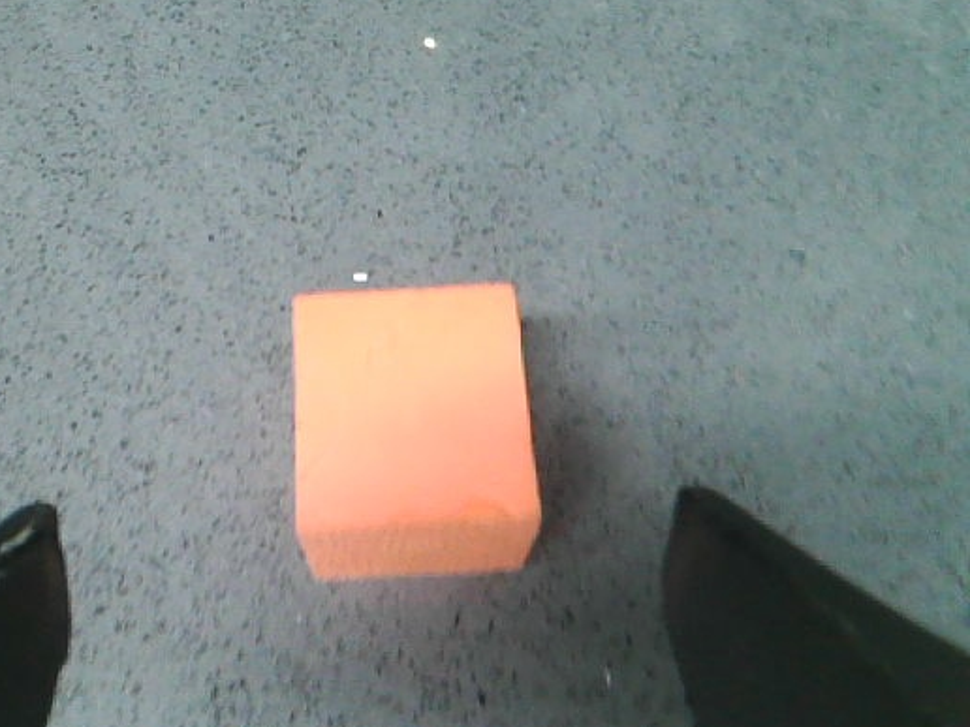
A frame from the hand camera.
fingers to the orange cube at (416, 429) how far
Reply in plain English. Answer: Straight-line range from the fingertips to the orange cube at (416, 429): 11.3 centimeters.
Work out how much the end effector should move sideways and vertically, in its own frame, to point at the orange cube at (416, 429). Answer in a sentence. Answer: The in-plane displacement from the gripper axis to the orange cube at (416, 429) amounts to 1.0 centimeters right and 3.7 centimeters down.
